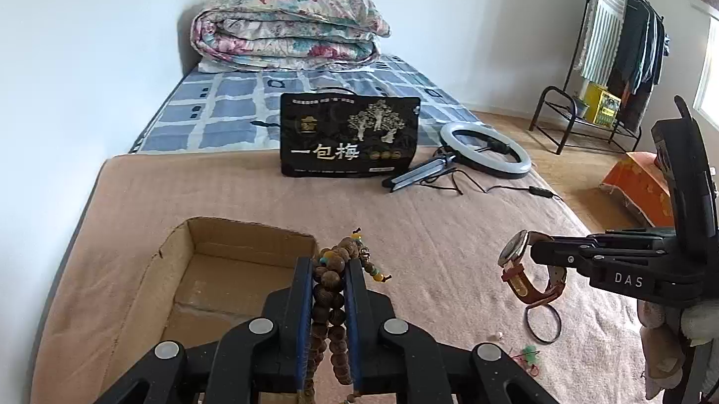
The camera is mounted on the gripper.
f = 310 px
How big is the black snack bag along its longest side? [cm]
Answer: 23.7 cm
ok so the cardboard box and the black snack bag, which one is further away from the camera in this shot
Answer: the black snack bag
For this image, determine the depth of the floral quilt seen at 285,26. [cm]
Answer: 99.3 cm
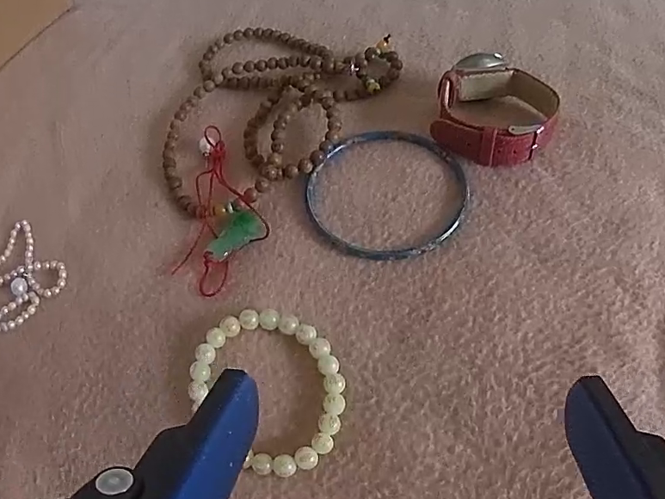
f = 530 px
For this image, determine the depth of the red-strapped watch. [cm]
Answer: 25.4 cm
